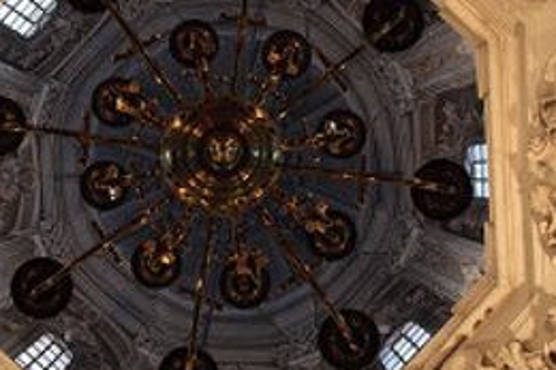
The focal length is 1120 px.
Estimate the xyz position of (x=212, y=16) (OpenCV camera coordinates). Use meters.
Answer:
(-1.05, -2.72, 18.03)

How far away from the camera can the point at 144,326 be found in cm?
1848

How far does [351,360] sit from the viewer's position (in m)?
10.7

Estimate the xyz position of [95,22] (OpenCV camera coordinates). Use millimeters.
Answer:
(-2913, -2590, 17732)

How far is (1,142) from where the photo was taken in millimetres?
10415

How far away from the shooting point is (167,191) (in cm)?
1148

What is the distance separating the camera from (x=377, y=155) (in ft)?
59.3

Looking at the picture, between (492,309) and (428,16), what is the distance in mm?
7255

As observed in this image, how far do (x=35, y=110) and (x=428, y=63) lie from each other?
20.0 feet

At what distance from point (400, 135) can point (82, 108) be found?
201 inches

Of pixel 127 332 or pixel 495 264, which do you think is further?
pixel 127 332

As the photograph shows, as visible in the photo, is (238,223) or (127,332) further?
(127,332)

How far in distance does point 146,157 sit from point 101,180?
7233 millimetres

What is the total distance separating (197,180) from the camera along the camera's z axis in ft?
35.2

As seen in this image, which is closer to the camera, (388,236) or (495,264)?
(495,264)

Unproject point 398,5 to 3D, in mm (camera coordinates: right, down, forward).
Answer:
(1113, -1661, 10446)

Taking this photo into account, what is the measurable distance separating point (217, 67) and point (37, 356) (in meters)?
5.65

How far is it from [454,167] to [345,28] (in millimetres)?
7565

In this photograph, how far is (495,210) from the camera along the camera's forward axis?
33.1ft

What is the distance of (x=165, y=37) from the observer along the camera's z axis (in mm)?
16171

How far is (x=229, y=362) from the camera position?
18.5 metres
